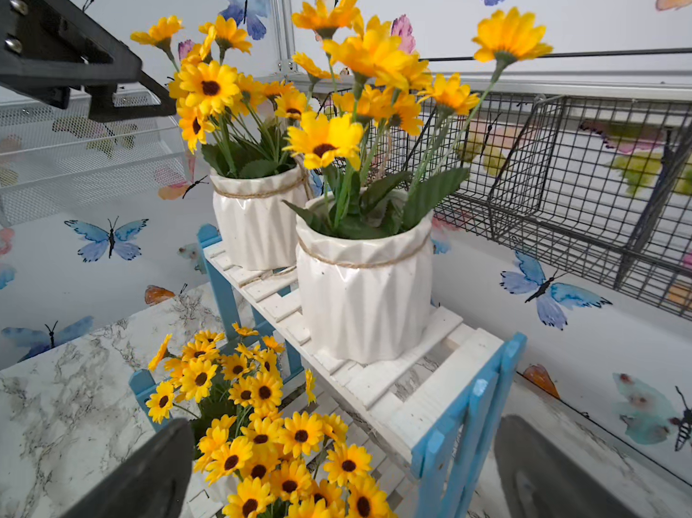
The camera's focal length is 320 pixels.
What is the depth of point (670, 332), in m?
0.37
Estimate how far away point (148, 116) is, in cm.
29.2
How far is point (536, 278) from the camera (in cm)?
47.5
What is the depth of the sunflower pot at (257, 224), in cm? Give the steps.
Real span ~ 7.8 cm
Edge pixels: (259, 178), (263, 270)
Apparent span = sqrt((263 - 259)**2 + (270 - 178)**2) = 92 px
Distance = focal length * real span / apparent span = 320 * 7.8 / 92 = 27.1 cm
